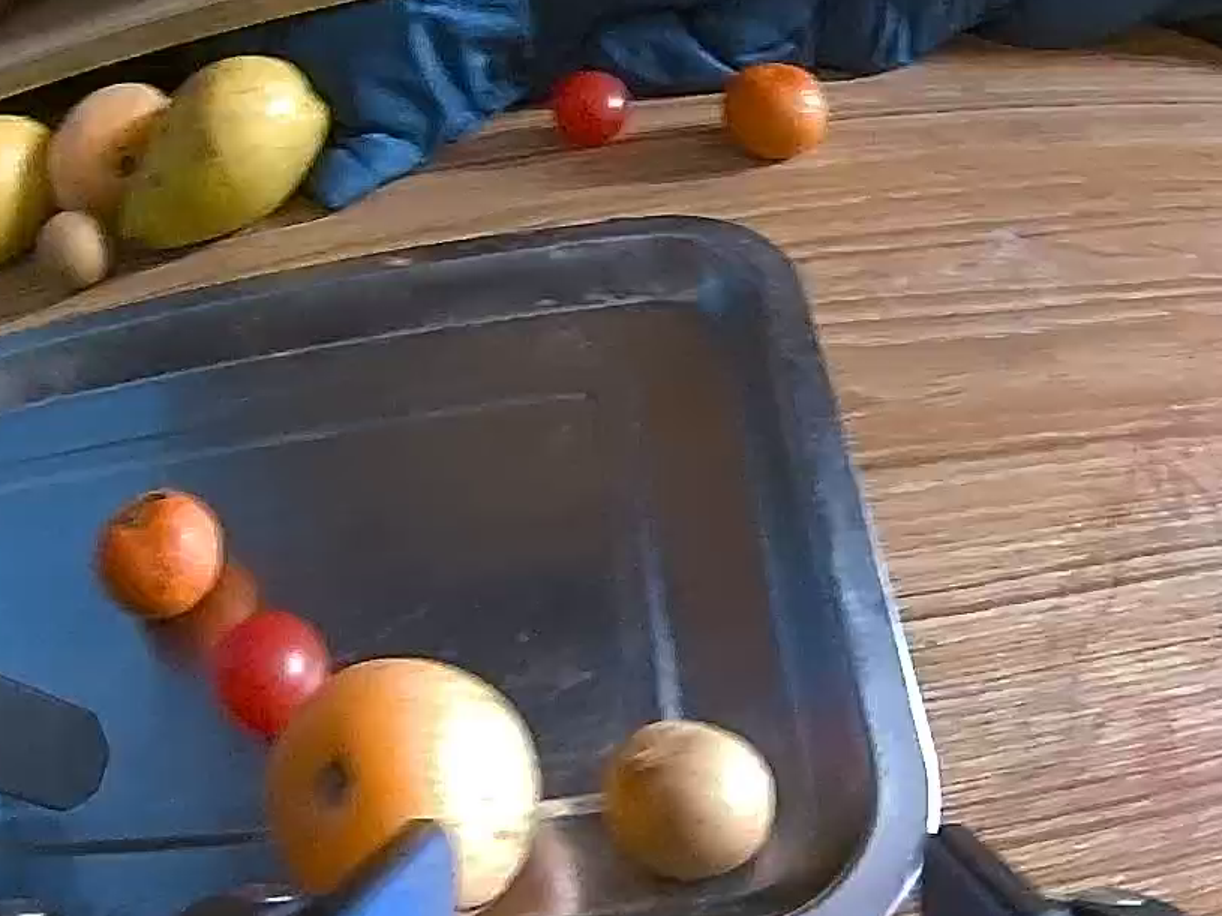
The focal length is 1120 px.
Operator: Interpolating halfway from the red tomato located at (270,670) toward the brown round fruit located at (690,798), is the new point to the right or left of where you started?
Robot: right
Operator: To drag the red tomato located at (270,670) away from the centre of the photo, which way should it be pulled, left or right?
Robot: left
